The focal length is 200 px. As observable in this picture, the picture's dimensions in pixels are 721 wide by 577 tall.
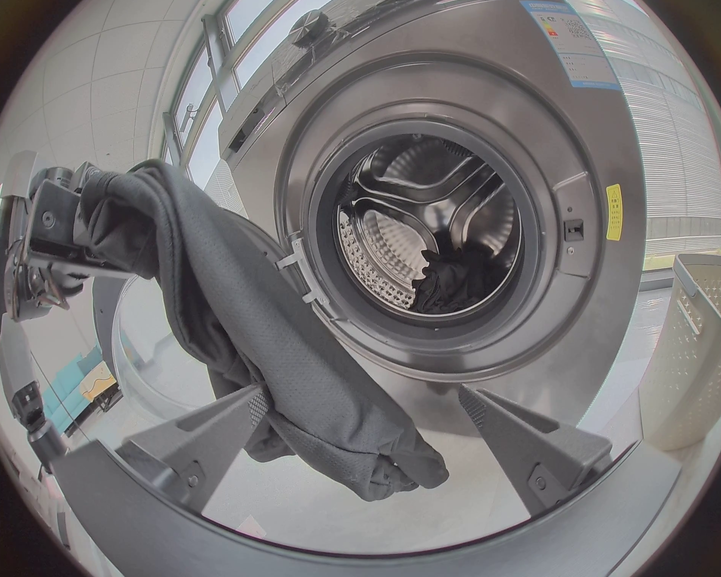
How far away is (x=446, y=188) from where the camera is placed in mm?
403

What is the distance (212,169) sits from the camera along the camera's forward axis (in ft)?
4.64

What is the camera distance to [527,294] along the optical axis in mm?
181

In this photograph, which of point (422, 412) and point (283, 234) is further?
point (422, 412)

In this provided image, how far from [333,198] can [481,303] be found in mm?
288

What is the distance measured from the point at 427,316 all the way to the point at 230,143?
19.36 inches

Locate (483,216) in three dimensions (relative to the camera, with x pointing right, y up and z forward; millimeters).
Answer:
(289, 169, 401)

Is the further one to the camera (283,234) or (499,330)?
(283,234)

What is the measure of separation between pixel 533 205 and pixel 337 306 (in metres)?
0.32

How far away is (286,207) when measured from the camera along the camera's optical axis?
30.1cm

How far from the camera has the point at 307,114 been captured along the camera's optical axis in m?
0.20

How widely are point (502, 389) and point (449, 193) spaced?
412mm

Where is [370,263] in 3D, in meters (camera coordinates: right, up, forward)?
(0.032, 0.077, 0.604)

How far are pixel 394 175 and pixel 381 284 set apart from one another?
1.009 feet

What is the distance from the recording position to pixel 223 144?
0.930 ft

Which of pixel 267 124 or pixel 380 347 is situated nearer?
pixel 267 124

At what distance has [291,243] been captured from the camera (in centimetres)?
33.9

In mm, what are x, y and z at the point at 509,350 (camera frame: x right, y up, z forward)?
(205, -86, 224)

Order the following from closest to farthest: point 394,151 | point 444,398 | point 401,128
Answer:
point 401,128 → point 444,398 → point 394,151

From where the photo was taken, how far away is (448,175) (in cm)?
39.2

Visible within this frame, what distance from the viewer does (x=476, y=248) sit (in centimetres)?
44.2

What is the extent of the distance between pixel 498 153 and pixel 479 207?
30.3 cm

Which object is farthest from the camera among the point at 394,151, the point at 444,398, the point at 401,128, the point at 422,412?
the point at 394,151
